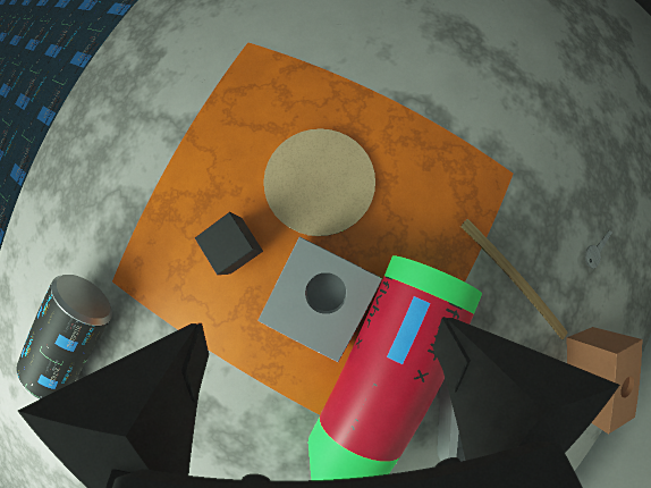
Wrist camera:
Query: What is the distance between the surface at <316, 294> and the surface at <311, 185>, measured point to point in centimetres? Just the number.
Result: 9
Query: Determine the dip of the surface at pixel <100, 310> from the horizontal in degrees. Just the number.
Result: 90
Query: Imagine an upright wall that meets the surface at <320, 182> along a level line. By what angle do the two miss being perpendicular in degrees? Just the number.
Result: 0
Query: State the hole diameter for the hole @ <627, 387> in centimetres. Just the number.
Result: 2
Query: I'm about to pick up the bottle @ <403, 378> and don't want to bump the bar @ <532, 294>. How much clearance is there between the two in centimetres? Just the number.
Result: 4
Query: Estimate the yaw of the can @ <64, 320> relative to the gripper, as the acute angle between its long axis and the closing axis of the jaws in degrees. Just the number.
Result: 49
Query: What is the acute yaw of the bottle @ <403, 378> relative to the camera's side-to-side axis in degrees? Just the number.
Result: 67
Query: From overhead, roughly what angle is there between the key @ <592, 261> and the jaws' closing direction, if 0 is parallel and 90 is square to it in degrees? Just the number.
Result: 29
